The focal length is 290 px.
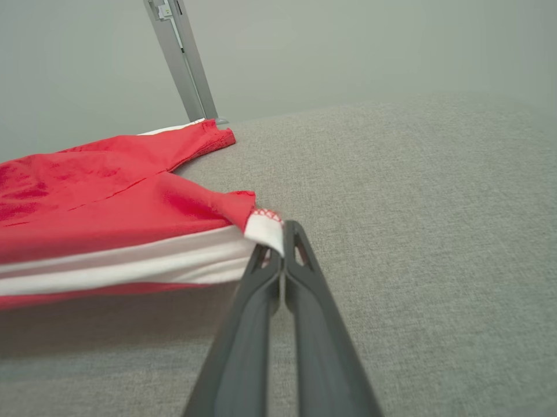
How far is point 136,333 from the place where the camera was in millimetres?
166

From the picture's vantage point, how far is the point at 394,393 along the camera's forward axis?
132 millimetres

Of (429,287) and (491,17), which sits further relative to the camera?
(491,17)

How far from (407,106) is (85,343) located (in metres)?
0.380

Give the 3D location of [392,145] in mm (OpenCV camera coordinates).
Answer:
(110, -60, 277)

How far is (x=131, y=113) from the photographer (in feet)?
2.237

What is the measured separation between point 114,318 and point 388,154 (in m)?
0.252

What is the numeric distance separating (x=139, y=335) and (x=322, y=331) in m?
0.146

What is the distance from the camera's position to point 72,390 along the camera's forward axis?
5.85 inches

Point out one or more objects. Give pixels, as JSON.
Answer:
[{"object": "garment", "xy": [76, 215]}]

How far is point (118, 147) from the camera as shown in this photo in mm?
316

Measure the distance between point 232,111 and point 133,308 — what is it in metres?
0.604

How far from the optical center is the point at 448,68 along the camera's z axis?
64.2 cm

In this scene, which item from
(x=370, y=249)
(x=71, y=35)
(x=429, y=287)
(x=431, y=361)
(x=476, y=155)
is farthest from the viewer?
(x=71, y=35)

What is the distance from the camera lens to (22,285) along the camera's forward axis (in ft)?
0.380

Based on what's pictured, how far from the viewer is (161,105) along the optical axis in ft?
2.211

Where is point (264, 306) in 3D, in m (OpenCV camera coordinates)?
(-0.003, 0.024, 0.071)

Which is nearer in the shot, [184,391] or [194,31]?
[184,391]
